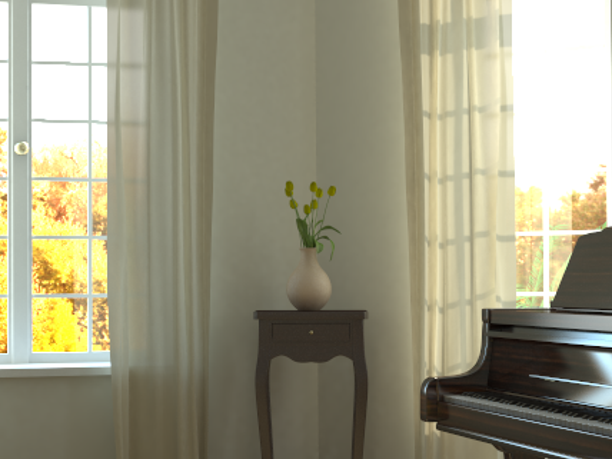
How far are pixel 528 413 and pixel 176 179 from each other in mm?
2405

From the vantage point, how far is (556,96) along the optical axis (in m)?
6.17

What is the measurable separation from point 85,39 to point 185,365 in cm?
173

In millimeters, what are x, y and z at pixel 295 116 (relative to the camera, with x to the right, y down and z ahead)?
(-56, -560, 6323)

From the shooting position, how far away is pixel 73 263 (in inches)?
246

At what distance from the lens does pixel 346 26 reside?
6301 mm

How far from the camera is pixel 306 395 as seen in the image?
247 inches

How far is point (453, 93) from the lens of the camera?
586 cm

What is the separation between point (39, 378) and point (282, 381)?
120cm

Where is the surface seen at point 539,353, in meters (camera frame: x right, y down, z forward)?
(0.78, 0.42, 4.36)

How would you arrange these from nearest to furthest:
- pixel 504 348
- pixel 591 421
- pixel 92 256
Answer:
pixel 591 421 < pixel 504 348 < pixel 92 256

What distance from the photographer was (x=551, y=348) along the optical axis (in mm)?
4297

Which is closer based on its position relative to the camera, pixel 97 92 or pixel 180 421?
pixel 180 421

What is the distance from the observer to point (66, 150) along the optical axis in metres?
6.25

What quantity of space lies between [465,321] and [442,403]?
1.30 metres

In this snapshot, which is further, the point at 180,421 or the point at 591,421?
the point at 180,421

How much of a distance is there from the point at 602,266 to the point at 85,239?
2.91m

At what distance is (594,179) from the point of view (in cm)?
608

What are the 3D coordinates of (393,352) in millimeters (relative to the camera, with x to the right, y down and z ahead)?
(418, 591, 6137)

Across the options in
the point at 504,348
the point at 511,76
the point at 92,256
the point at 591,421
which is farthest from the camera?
the point at 92,256

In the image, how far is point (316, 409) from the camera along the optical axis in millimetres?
6296

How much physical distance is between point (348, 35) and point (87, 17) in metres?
1.30

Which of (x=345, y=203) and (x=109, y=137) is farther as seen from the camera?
(x=345, y=203)
